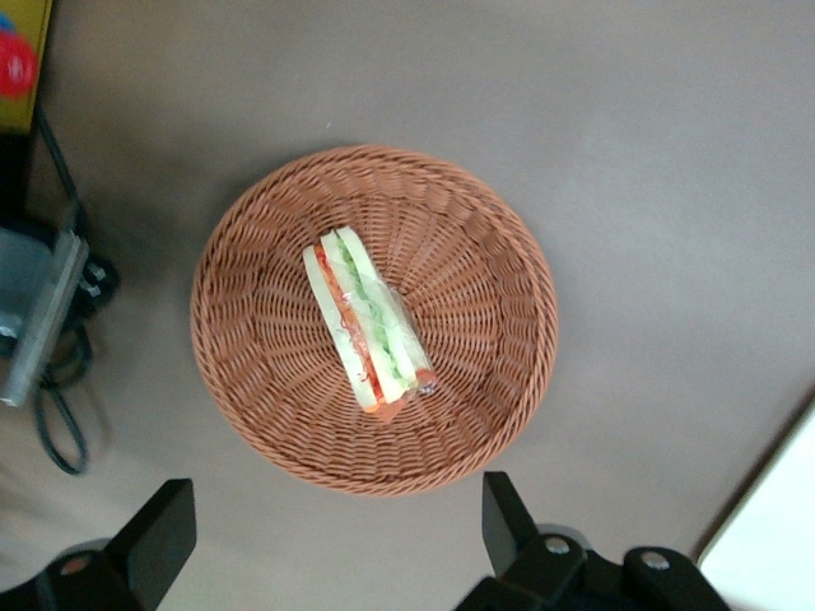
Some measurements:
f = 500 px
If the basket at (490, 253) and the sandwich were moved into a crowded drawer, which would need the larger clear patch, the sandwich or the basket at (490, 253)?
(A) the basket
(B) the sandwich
(A) the basket
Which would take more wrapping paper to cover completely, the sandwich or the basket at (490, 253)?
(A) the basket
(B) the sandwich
(A) the basket
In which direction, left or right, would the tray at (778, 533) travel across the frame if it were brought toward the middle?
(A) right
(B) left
(B) left
